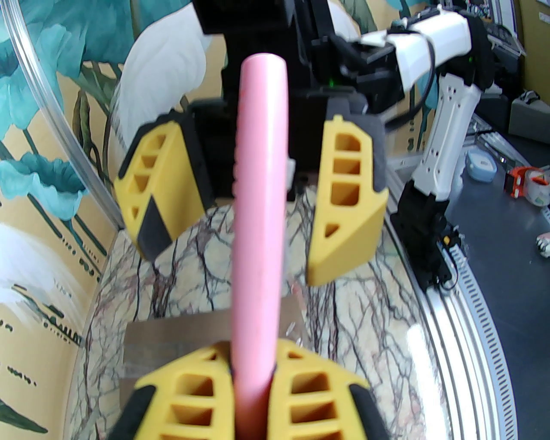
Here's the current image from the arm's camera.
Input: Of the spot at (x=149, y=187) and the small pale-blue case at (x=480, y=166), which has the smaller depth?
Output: The closer one is the spot at (x=149, y=187).
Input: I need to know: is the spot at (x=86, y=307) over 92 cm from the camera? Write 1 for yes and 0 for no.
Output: 0
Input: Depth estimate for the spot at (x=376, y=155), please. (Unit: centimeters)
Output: About 9.7 cm from the camera.
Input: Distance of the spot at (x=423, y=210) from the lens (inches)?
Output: Depth: 15.3 in.
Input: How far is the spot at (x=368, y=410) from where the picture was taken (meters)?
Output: 0.047 m, roughly.
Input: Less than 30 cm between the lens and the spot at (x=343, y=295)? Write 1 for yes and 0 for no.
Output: 0
